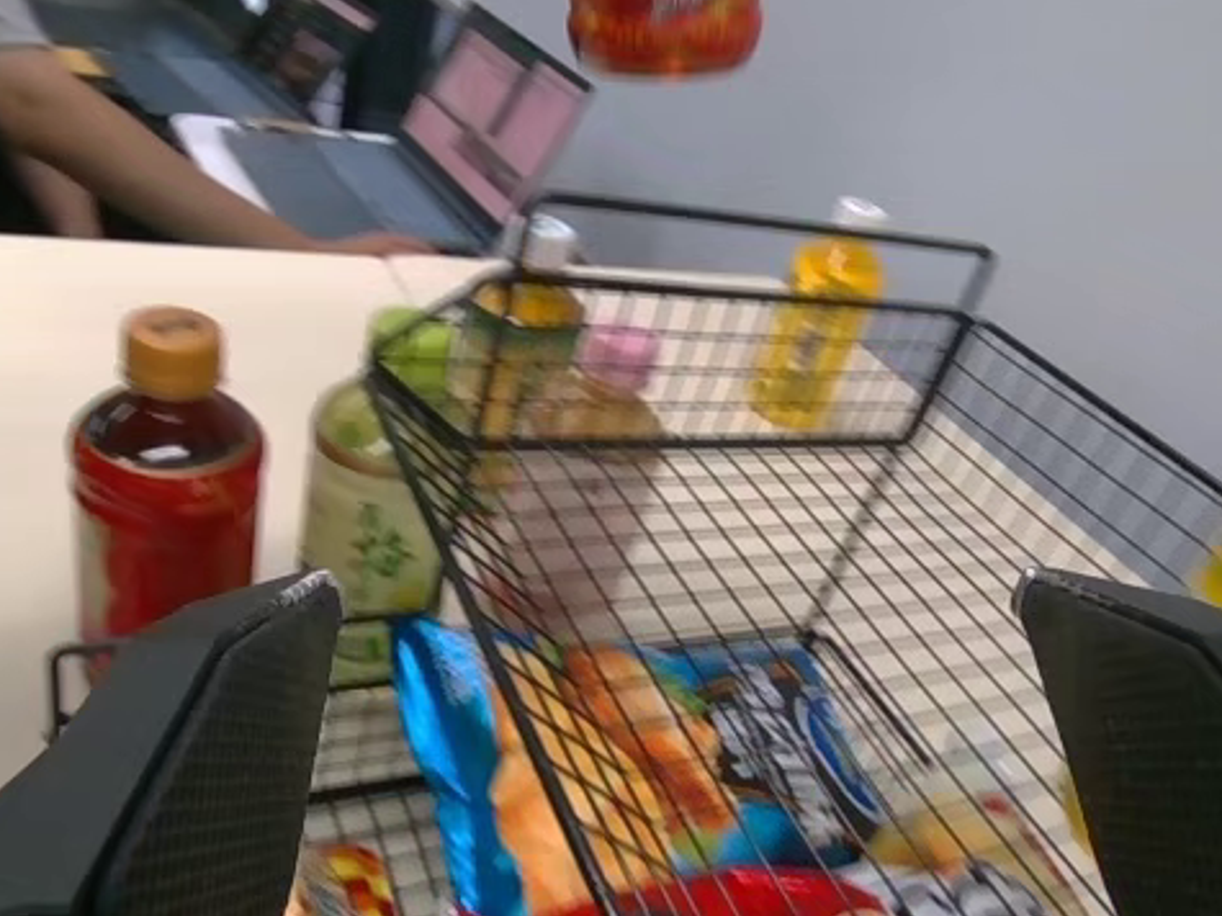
Which one is more in the foreground, the orange cap or the yellow bottle at (796, 374)? -> the orange cap
I want to know how far the laptop at (497, 106) is from the camera. Report lengths in centimeters. -> 119.5 cm
Tell me the width of the orange cap in the real world. Report lengths in centimeters. -> 2.7 cm
